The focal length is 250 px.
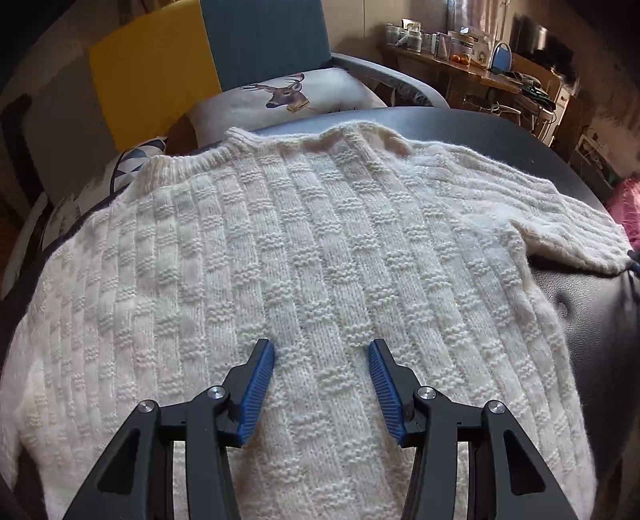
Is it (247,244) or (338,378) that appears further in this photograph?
(247,244)

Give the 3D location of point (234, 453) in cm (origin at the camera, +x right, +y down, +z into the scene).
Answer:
(-4.1, 8.5, 9.2)

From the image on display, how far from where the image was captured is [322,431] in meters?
0.098

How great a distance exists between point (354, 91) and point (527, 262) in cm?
61.5

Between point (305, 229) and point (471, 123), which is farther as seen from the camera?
point (471, 123)

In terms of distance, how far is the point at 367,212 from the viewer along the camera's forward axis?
159 millimetres

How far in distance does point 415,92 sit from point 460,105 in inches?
19.92

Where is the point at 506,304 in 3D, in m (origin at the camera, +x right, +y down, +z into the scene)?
(0.115, 0.015, 0.117)

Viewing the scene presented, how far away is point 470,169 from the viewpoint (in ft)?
0.608

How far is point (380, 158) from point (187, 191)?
167mm

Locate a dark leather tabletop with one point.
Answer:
(592, 320)

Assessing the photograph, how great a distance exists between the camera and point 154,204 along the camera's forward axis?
0.173 metres

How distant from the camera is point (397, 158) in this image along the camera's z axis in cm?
19.1

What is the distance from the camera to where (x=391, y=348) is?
116mm

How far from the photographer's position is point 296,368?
0.114 meters

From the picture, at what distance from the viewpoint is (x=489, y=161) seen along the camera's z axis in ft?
0.615

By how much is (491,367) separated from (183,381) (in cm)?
16.7
